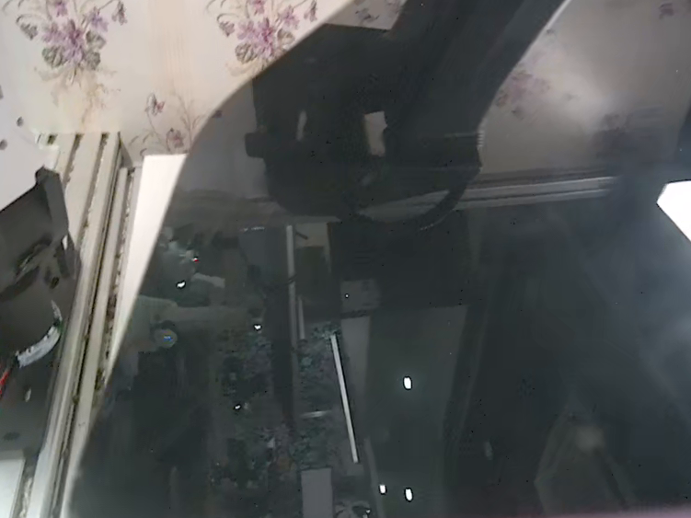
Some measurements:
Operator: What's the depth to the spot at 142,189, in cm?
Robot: 64.7 cm.
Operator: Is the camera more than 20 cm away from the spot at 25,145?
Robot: Yes.
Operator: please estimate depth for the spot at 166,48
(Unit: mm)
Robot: I'd estimate 687 mm.
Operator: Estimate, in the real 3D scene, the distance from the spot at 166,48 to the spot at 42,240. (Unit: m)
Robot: ~0.342 m
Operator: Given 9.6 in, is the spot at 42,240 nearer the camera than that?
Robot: No.
